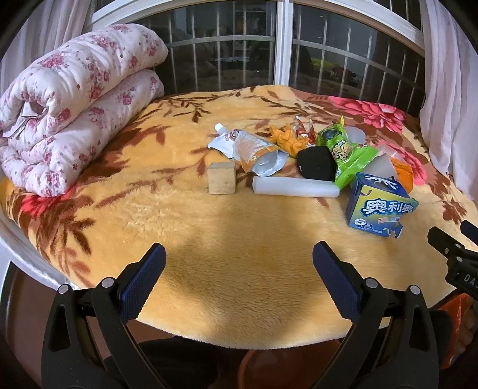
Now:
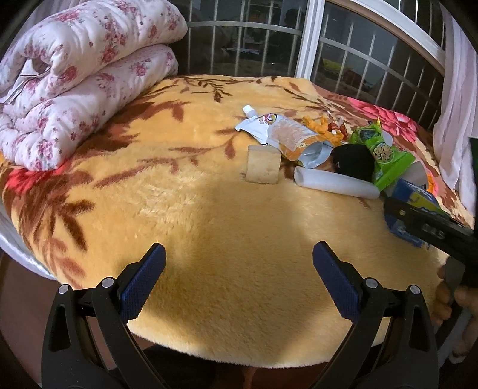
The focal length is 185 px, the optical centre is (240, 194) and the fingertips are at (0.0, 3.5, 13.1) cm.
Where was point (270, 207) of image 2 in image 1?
[224, 215]
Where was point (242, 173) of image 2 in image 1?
[207, 188]
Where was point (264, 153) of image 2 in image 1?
[220, 169]
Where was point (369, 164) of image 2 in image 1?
[328, 164]
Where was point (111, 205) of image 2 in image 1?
[107, 220]
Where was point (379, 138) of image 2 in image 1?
[339, 138]
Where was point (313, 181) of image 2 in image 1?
[266, 188]
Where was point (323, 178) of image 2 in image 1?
[277, 184]
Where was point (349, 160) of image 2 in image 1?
[308, 163]
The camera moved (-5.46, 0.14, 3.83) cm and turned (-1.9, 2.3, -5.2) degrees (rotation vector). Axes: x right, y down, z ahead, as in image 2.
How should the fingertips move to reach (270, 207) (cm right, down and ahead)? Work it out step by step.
Match in image 1: (224, 215)
Lens distortion: small
With the camera's turn undone = (224, 215) rotated by (1.9, -2.3, 5.2) degrees = (215, 207)
Shift in x = 215 - 270 = -55 px
Pixels from centre = 215 - 240 = -25 px
Depth = (focal length · move right - pixels from centre · move ahead) / shift = (185 · (-5.46) - (-25) · 3.83) / (-55) = (-1010.1 - (-95.75)) / (-55) = -914.35 / (-55) = 16.6 cm
Right of the camera = (x - centre x) · depth / focal length = (270 - 240) · 16.6 / 185 = 2.7 cm
Down from the camera = (y - centre y) · depth / focal length = (207 - 194) · 16.6 / 185 = 1.2 cm
Offset = (right, down, depth) - fingertips = (2.7, 1.2, 16.6) - (0.0, 3.5, 13.1) = (2.7, -2.3, 3.5) cm
Between the fingers? no
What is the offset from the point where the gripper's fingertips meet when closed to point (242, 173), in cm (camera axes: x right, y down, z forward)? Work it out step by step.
Match in image 1: (207, 188)
Lens distortion: small
With the camera's turn undone = (207, 188) rotated by (1.9, -2.3, 5.2) degrees = (200, 178)
Shift in x = 200 - 242 = -42 px
Pixels from centre = 200 - 240 = -40 px
Depth = (focal length · move right - pixels from centre · move ahead) / shift = (185 · (-5.46) - (-40) · 3.83) / (-42) = (-1010.1 - (-153.2)) / (-42) = -856.9 / (-42) = 20.4 cm
Right of the camera = (x - centre x) · depth / focal length = (242 - 240) · 20.4 / 185 = 0.2 cm
Down from the camera = (y - centre y) · depth / focal length = (173 - 194) · 20.4 / 185 = -2.3 cm
Offset = (right, down, depth) - fingertips = (0.2, -2.3, 20.4) - (0.0, 3.5, 13.1) = (0.2, -5.8, 7.3) cm
Between the fingers? no
